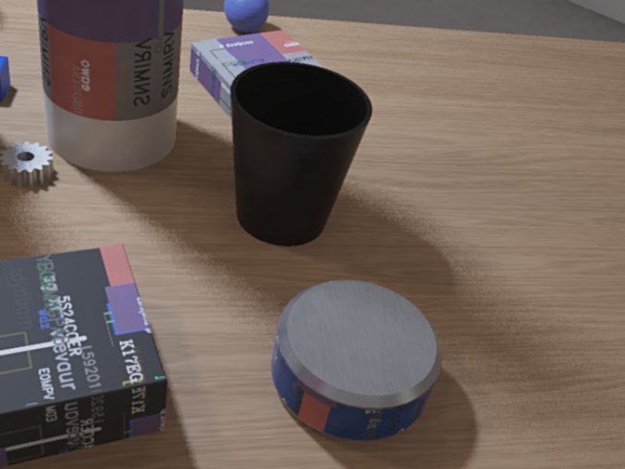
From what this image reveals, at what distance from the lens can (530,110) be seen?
677mm

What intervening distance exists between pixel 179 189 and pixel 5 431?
22.0 cm

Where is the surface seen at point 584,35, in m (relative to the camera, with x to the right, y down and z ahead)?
(0.889, -0.649, 2.577)

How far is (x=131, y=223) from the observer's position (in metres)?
0.485

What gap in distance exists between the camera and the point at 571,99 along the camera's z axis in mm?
705

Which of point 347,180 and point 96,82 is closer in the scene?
point 96,82

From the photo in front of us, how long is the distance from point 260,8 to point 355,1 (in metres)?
1.902

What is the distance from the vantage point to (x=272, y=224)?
47.8cm

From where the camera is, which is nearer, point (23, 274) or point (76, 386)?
point (76, 386)

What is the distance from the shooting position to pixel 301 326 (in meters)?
0.396

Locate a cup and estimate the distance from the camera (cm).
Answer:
(291, 165), 44.0 cm

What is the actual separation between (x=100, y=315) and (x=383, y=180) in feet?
0.834

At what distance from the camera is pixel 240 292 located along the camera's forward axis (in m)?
0.456

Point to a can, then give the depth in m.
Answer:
[354, 360], 0.384 m

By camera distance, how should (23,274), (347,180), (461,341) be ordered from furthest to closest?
(347,180) → (461,341) → (23,274)

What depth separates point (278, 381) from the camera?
39.6 centimetres

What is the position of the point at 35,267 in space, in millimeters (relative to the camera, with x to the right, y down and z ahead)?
(-138, 16, 392)

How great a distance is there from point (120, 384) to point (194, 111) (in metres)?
0.291

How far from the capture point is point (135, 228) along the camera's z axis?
0.482 m

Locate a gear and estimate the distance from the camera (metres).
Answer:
[26, 165], 0.491 metres
